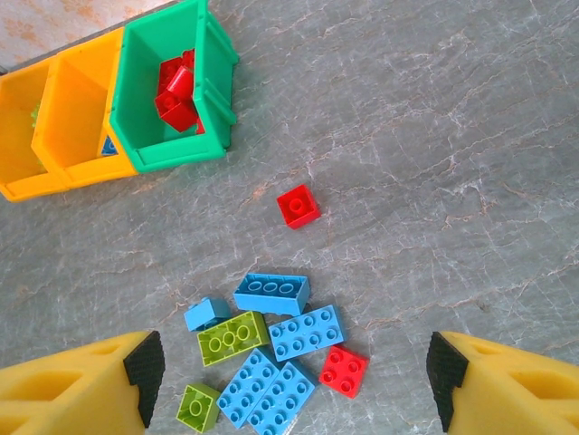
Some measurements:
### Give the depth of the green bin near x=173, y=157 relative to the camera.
about 40.1cm

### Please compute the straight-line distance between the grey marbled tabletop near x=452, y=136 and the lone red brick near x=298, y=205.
about 15.8cm

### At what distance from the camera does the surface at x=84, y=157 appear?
about 48.4cm

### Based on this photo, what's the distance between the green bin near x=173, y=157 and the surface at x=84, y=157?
about 17.4cm

